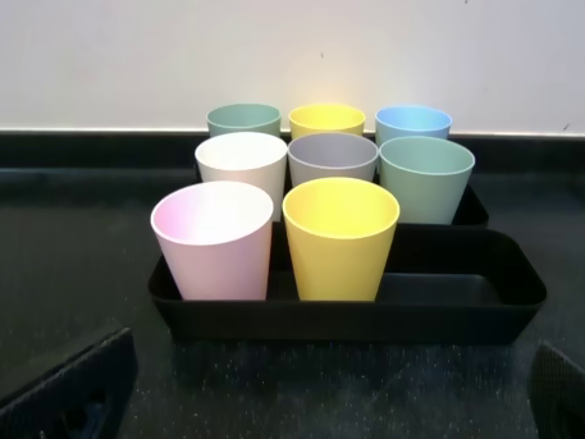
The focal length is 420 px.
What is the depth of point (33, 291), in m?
0.333
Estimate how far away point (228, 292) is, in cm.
26.5
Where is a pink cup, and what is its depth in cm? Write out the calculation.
Location: (210, 219)
Opposite edges: (212, 182), (212, 298)
Size in the image = 298 - 182 = 116 px
Actual size ~ 8.0 cm
Depth = focal length * actual size / size in the image = 420 * 8.0 / 116 = 29.0 cm
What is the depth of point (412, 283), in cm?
33.3
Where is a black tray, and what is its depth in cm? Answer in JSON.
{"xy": [446, 257], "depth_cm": 32.7}
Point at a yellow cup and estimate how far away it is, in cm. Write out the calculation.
Location: (341, 210)
Opposite edges: (341, 178), (341, 300)
Size in the image = 300 - 178 = 122 px
Actual size ~ 8.7 cm
Depth = focal length * actual size / size in the image = 420 * 8.7 / 122 = 30.0 cm
